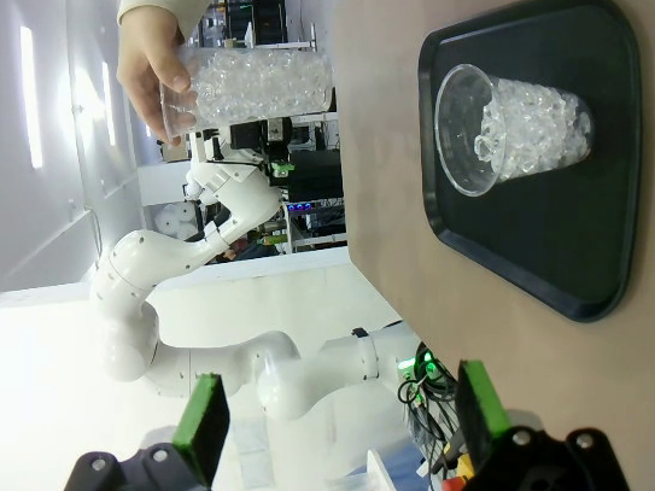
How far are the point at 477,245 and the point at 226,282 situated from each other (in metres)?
1.513

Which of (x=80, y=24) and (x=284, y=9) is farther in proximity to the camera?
(x=284, y=9)

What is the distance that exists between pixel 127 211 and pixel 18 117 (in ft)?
7.835

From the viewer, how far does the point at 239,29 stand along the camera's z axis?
5.251 metres

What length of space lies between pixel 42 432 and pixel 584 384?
2.571 m

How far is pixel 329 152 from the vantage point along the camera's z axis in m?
2.958

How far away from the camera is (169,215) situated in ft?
18.095

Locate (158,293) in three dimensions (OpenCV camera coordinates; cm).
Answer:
(-73.6, 21.2, 178.1)

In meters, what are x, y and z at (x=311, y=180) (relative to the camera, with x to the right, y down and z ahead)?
(-0.103, -0.434, 2.857)

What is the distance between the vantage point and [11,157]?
246.0 cm

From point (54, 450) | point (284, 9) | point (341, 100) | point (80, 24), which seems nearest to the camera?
point (341, 100)

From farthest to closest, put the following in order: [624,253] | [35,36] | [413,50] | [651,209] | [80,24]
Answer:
[80,24] > [35,36] > [413,50] > [624,253] > [651,209]

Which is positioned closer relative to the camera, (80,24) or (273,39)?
(80,24)

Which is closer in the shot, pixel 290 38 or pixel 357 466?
pixel 357 466

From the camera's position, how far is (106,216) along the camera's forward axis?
13.797 feet

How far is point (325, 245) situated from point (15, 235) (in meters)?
2.346

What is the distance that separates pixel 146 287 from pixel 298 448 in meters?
1.794

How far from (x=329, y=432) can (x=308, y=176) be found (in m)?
1.612

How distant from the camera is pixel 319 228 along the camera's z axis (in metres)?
3.658

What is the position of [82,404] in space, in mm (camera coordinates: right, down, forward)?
(-1277, 842, 1909)

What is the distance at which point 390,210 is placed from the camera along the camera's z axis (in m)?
0.735

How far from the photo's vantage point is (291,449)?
7.152ft

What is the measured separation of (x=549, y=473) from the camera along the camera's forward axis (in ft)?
0.273
